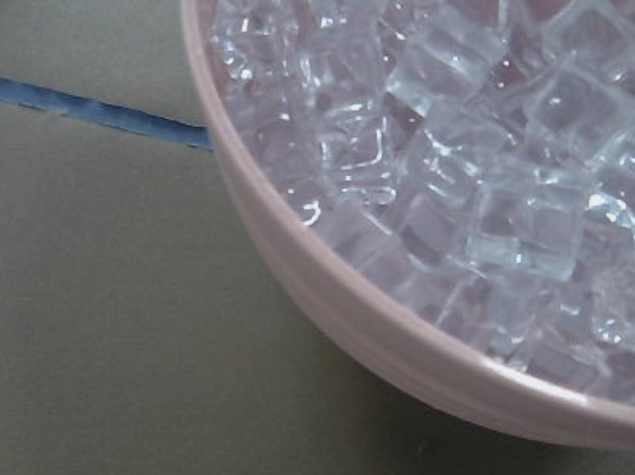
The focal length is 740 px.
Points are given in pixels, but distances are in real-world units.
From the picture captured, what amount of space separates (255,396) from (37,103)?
0.13 meters

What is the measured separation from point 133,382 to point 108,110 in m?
0.10

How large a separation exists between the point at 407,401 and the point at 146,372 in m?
0.08

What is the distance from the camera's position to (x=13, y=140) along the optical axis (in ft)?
0.82

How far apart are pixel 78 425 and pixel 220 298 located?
0.189 feet

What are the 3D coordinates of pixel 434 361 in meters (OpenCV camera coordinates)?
(0.021, 0.023, 0.134)

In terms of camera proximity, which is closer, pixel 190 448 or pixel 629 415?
pixel 629 415

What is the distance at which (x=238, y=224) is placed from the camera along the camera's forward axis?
0.25 m

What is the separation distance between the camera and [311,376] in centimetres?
22.4

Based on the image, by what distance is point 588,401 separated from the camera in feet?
0.41

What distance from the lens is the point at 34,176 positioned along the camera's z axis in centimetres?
24.4

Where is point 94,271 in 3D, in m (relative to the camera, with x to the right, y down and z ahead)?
(-0.071, 0.011, 0.230)

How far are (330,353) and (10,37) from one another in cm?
16.8

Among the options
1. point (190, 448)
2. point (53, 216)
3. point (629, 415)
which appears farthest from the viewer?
point (53, 216)

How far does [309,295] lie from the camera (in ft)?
0.51

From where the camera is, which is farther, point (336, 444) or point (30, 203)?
point (30, 203)

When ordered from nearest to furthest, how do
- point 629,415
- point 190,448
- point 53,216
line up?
point 629,415
point 190,448
point 53,216

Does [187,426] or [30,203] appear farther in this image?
[30,203]

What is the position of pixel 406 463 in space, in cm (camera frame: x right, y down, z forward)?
(2.6, 6.6, 21.6)

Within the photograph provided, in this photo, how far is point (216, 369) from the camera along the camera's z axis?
22.1cm

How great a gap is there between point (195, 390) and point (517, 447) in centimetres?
9.8

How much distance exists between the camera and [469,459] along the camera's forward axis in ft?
0.72

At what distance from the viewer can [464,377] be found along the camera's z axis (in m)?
0.13
